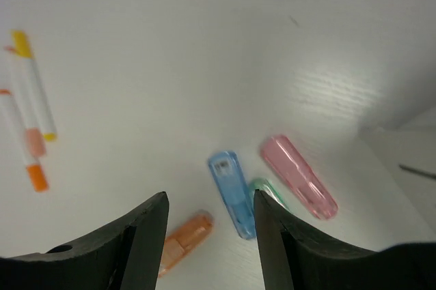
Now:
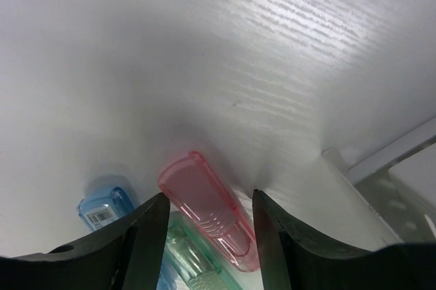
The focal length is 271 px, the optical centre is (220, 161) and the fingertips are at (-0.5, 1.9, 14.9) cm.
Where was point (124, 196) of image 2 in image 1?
[235, 155]
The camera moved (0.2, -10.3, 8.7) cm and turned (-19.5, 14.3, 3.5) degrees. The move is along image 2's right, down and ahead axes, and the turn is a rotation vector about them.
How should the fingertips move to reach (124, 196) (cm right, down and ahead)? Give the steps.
Same point in image 1: (235, 155)
Lens distortion: small
Corrected for the turn = (235, 155) rotated by (19.5, -14.3, -3.5) degrees = (161, 58)
Disparity in y = 58 - 196 = -138 px
Pixels from centre = 58 - 161 = -103 px
Depth = (focal length * move down - pixels from centre * move ahead) / disparity = (271 * (-10.3) - (-103) * 8.7) / (-138) = (-2791.3 - (-896.1)) / (-138) = -1895.2 / (-138) = 13.7 cm
Right of the camera = (x - centre x) * depth / focal length = (124 - 220) * 13.7 / 271 = -4.9 cm
Down from the camera = (y - centre y) * depth / focal length = (196 - 161) * 13.7 / 271 = 1.8 cm
From the fingertips = (right, down, depth) - fingertips = (-4.9, 1.8, 13.7) - (-0.5, 1.9, 14.9) = (-4.4, -0.1, -1.2) cm
Between the fingers? maybe
